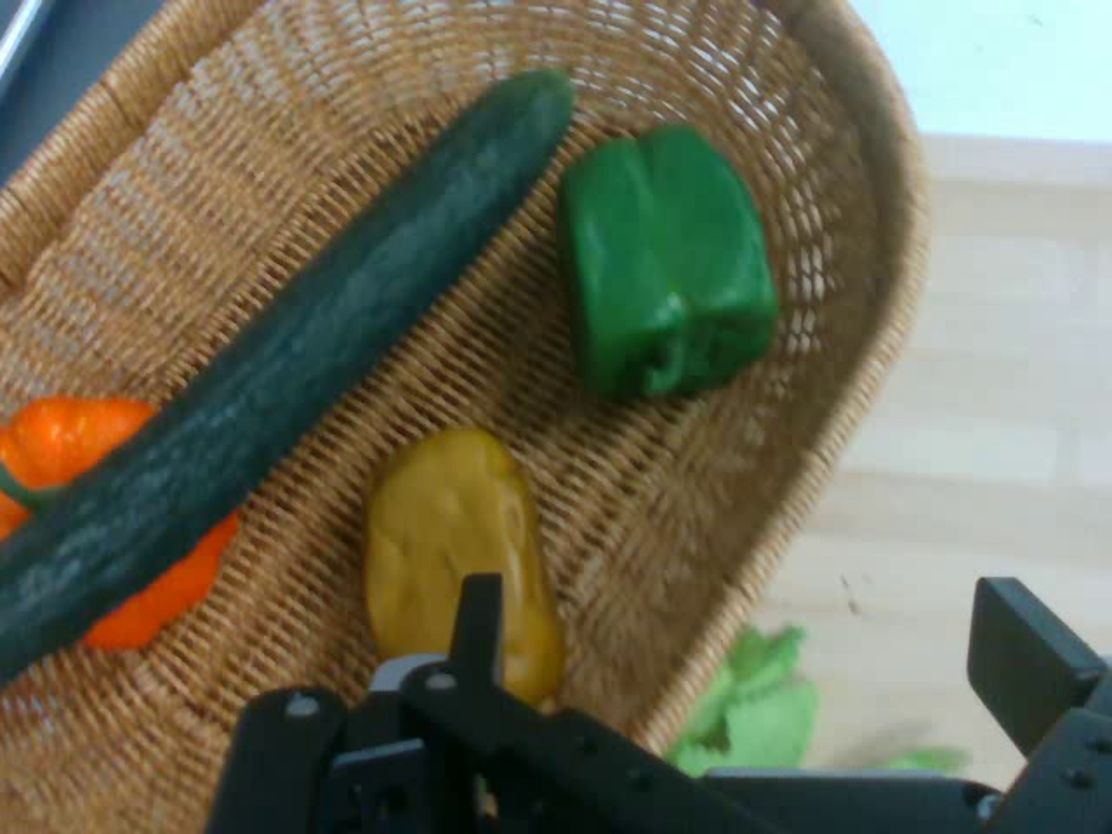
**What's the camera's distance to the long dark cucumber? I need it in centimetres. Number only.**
31.1

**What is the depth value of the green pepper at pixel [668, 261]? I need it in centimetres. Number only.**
31.8

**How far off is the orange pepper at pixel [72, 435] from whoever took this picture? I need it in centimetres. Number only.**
31.8

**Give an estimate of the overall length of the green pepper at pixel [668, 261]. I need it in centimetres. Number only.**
8.6

